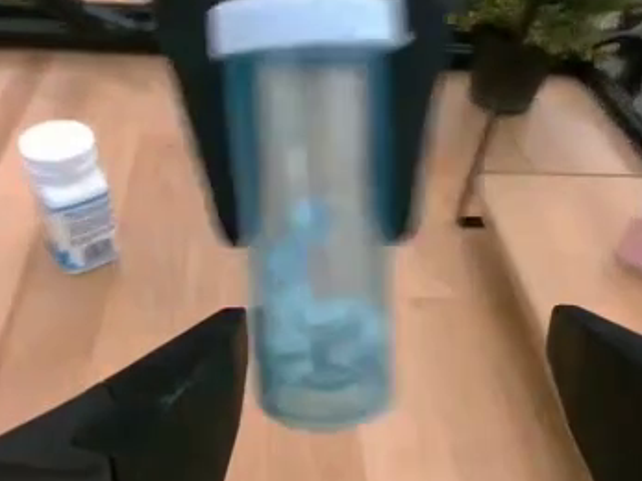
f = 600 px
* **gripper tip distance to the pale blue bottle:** 5.3 centimetres
